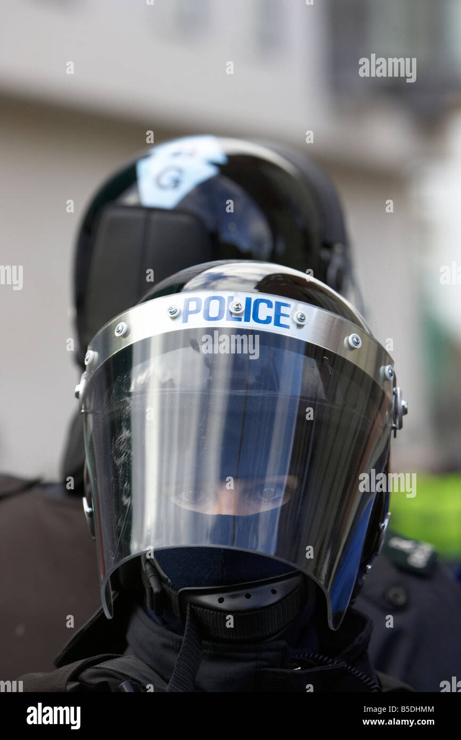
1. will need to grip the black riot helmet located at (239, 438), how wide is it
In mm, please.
The black riot helmet located at (239, 438): about 253 mm.
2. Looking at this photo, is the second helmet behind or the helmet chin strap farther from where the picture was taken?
The second helmet behind is the more distant one.
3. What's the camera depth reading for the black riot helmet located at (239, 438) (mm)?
Maybe 937 mm.
